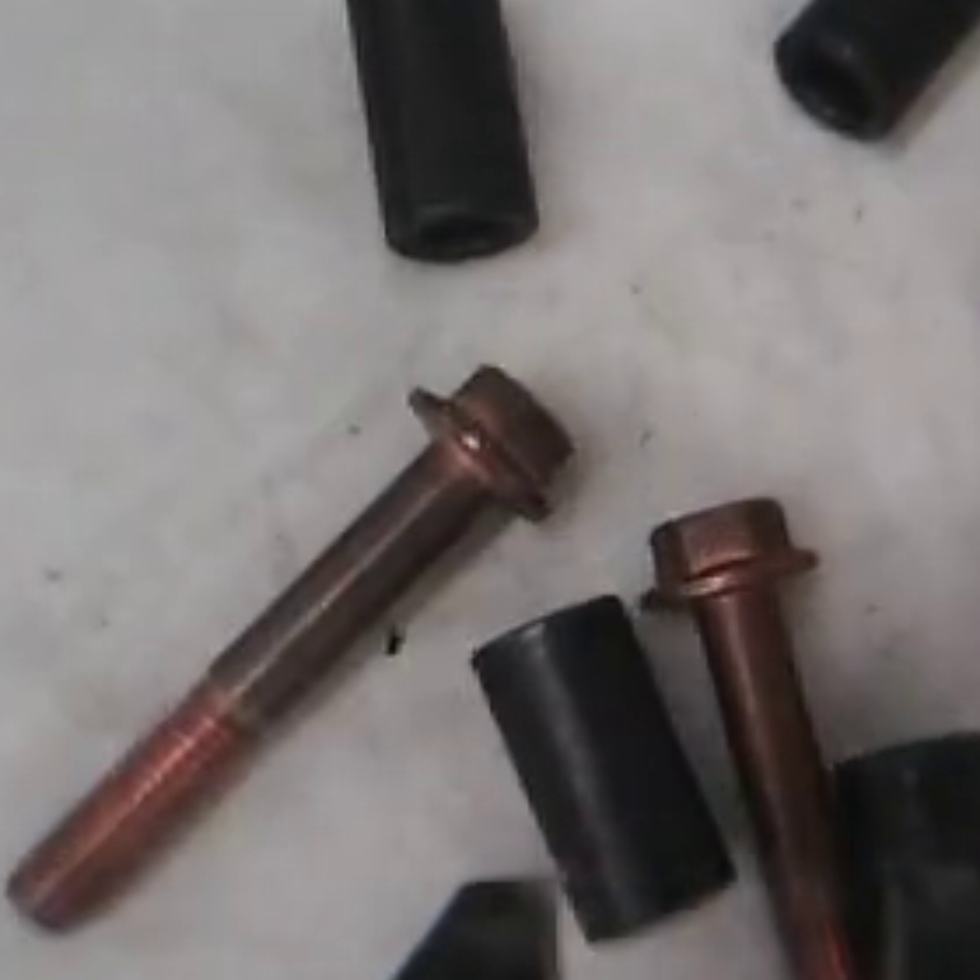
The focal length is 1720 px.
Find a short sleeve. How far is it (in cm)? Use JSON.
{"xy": [603, 771], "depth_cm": 18.4}
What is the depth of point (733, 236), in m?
0.22
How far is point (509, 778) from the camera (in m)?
0.20
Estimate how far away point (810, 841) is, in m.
0.19
